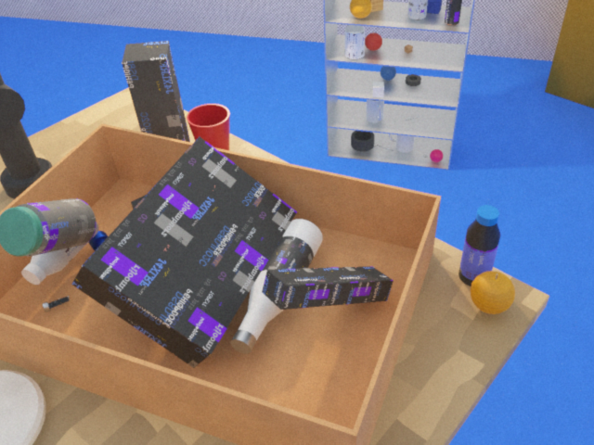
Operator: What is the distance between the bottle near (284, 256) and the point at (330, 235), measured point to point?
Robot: That's roughly 5.4in.
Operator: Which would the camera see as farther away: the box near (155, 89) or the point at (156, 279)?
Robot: The farther one is the box near (155, 89).
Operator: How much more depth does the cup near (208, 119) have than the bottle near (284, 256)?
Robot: 11.2in, approximately.
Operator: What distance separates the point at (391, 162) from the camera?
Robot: The depth is 98.7in.
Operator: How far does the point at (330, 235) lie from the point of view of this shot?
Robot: I'd say 38.9in.
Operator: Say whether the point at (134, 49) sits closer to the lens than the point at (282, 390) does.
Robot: No
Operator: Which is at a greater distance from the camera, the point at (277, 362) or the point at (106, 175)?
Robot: The point at (106, 175) is the farther one.
